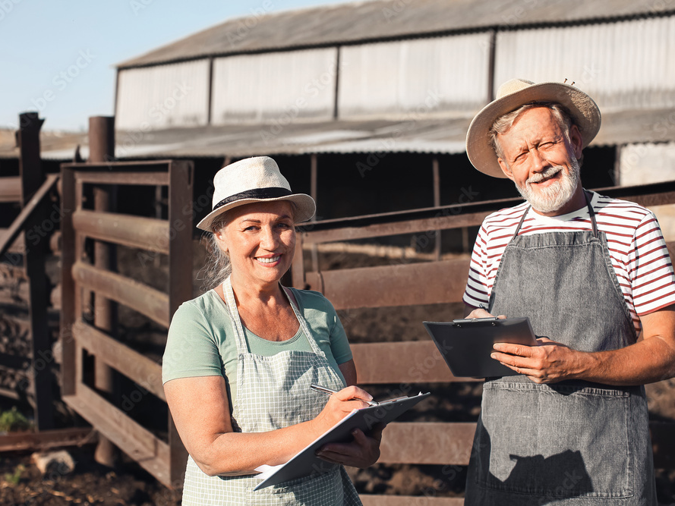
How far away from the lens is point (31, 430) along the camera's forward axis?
5819 millimetres

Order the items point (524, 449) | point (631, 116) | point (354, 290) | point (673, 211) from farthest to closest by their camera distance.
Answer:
point (631, 116), point (673, 211), point (354, 290), point (524, 449)

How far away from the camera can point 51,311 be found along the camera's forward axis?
707 cm

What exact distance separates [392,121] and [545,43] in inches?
164

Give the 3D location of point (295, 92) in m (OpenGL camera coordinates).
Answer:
(-1.21, 4.68, -18.57)

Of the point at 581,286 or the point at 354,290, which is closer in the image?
the point at 581,286

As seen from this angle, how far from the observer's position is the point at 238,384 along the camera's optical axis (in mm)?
1991

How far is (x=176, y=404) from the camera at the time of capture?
1918 millimetres

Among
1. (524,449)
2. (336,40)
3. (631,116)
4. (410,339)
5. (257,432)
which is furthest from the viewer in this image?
(336,40)

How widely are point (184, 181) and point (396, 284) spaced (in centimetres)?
128

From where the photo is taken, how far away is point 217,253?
7.96 ft

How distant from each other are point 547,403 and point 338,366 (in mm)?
752

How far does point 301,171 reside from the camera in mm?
16767

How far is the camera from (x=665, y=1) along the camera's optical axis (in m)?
13.9

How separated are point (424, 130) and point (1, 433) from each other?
37.7ft

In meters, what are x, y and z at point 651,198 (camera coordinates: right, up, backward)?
(1.41, 0.24, -2.84)

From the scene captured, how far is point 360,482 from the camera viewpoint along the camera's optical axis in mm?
4756

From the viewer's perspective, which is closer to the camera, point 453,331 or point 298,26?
point 453,331

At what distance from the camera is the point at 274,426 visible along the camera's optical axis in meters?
2.01

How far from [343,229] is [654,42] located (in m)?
13.3

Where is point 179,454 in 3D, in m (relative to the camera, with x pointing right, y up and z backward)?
(-0.88, -1.13, -3.57)

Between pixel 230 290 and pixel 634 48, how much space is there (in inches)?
578

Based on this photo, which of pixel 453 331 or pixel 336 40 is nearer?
pixel 453 331
